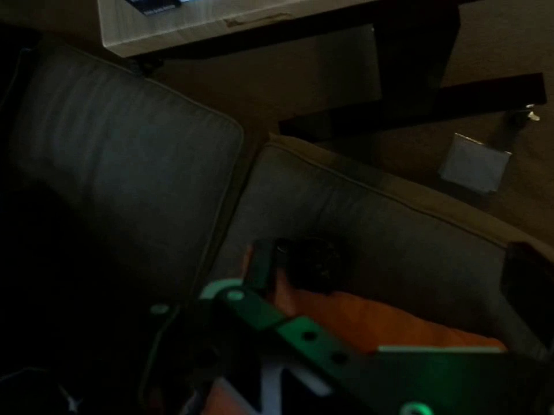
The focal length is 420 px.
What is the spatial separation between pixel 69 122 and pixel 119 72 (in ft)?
0.45

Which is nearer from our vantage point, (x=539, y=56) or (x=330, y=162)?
(x=330, y=162)

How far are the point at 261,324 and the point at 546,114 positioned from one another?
1.17 meters

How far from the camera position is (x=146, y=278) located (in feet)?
2.60

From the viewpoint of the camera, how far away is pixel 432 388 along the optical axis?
0.264ft

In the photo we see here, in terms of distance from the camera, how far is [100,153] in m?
0.82

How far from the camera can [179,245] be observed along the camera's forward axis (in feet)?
2.55

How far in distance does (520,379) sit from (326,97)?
3.724 feet

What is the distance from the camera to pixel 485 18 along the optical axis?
3.480 ft

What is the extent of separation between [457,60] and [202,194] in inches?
30.29

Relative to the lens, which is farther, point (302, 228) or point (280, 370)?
point (302, 228)

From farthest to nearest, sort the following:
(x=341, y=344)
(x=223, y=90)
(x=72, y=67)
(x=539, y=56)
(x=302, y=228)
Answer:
(x=223, y=90) → (x=539, y=56) → (x=72, y=67) → (x=302, y=228) → (x=341, y=344)

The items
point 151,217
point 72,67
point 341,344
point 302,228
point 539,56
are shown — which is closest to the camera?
point 341,344

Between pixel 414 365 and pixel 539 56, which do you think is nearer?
pixel 414 365

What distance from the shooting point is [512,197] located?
1035 millimetres

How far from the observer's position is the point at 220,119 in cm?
76.0

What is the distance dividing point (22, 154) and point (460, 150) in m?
0.99

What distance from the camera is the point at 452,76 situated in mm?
1078

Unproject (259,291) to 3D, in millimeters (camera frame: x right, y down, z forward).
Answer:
(-5, 26, 129)

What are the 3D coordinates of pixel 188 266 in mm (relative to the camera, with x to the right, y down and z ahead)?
(-158, 106, 775)

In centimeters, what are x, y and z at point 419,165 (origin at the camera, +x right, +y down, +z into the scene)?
(37.5, -11.2, 109.1)

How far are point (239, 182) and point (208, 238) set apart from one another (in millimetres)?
114

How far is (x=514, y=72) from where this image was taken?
103.8 cm
